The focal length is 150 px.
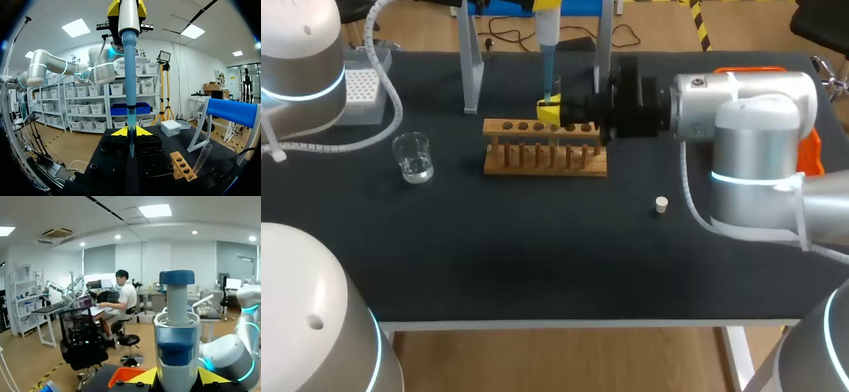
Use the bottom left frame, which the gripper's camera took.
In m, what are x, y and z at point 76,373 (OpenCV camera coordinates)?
(-0.882, 1.103, 1.915)

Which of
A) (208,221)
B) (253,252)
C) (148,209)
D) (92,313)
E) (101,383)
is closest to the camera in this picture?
(101,383)

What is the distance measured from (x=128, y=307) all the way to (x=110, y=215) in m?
2.10

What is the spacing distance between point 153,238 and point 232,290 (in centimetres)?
333.0

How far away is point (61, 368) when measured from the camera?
80.62 inches

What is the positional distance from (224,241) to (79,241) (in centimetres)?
504.2

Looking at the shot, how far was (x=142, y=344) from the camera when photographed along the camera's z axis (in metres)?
2.76

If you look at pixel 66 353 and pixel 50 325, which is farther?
pixel 50 325

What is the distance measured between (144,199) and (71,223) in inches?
75.18

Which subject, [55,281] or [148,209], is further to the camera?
[55,281]

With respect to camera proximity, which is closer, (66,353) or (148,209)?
(66,353)

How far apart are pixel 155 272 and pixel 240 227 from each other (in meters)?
3.17

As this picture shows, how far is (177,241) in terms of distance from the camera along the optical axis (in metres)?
4.96

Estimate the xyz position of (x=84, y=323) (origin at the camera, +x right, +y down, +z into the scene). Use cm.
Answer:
(-58.0, 33.6, 178.8)

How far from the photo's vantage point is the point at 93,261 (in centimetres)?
624.1

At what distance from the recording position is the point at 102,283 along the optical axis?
6050 mm

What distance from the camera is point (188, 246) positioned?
15.968ft

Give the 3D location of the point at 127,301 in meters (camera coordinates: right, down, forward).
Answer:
(-0.056, 0.134, 2.625)

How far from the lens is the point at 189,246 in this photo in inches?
190.69

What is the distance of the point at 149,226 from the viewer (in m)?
3.66

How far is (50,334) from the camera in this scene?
9.171 feet

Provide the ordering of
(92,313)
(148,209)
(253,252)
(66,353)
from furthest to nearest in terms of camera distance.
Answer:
(253,252)
(148,209)
(92,313)
(66,353)

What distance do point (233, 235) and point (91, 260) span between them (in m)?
5.39
